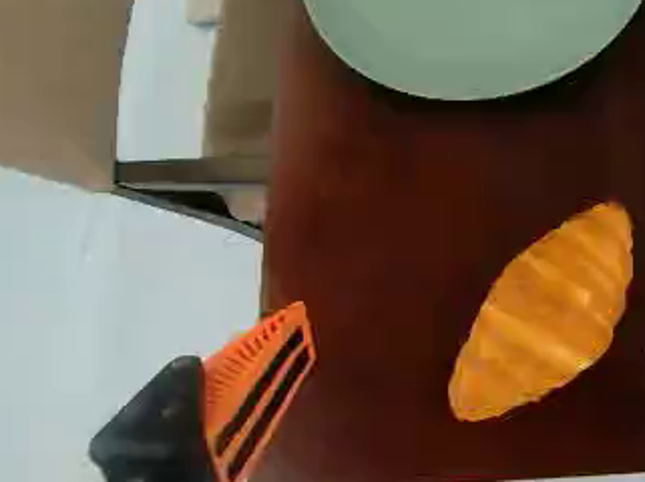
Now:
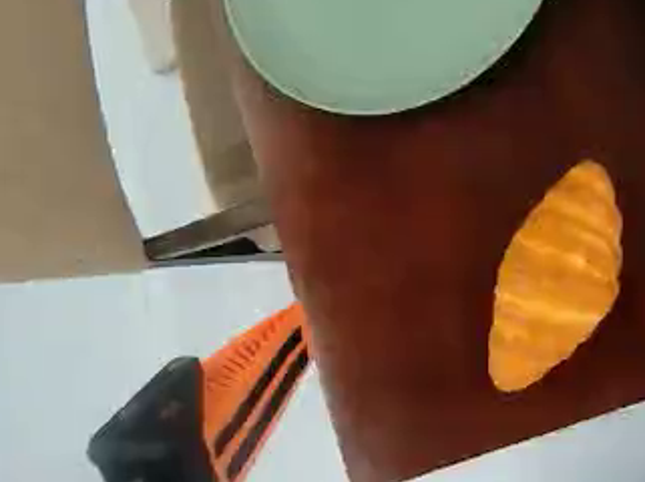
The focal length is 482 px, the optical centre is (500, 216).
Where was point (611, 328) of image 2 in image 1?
[588, 385]
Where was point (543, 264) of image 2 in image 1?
[546, 288]
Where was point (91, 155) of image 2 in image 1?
[102, 60]
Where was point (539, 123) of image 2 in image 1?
[573, 155]
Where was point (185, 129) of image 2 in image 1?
[199, 83]
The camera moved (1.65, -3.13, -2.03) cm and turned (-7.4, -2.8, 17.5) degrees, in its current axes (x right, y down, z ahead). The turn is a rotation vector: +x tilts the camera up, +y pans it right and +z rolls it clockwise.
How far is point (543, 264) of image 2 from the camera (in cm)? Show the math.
Same point in image 1: (546, 288)
Lens distortion: small
Corrected for the turn = (546, 288) rotated by (7.4, 2.8, -17.5) degrees = (579, 206)
Disparity in y = 206 − 264 = -58 px
Pixels from centre = 206 − 216 = -10 px
Depth = (focal length × move down − pixels from centre × move ahead) ÷ disparity = (482 × (-3.13) − (-10) × (-2.03)) ÷ (-58) = (-1508.66 − 20.3) ÷ (-58) = -1528.96 ÷ (-58) = 26.4 cm
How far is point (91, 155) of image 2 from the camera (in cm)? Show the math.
Same point in image 1: (102, 60)
Lens distortion: too large to triangulate
Estimated depth ≈ 51.6 cm
